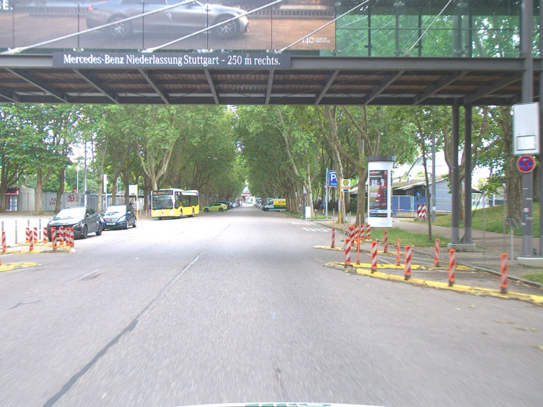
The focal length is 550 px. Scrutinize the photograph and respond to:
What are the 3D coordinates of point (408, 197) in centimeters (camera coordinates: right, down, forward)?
(1580, -68, 6358)

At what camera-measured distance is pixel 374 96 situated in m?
17.7

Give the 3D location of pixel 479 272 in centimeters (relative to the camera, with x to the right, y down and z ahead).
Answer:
(506, 160, 1345)

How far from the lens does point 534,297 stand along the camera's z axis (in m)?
9.57

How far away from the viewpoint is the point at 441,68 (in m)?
14.0

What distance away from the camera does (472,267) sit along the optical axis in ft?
46.7

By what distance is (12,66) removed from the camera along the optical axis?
44.8ft

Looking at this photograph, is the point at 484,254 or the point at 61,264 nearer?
the point at 61,264

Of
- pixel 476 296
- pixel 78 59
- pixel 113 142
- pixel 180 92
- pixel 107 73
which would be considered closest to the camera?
pixel 476 296

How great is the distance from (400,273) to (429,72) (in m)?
5.80

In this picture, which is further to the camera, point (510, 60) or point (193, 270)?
point (510, 60)

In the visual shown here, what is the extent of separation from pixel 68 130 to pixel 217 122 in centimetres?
1997

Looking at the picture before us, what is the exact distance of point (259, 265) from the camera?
544 inches

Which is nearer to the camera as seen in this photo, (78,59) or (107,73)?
(78,59)

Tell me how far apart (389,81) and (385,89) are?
28.0 inches

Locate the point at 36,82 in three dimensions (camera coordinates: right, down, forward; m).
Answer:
(-6.86, -3.36, 15.83)

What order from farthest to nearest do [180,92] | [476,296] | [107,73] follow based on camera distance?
1. [180,92]
2. [107,73]
3. [476,296]

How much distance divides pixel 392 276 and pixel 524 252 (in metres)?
8.62

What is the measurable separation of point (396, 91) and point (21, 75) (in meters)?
11.3

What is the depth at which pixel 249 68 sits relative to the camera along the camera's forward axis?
548 inches

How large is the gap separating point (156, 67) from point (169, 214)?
141 ft

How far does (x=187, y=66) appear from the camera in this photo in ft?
45.3

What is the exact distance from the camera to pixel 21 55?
13767mm
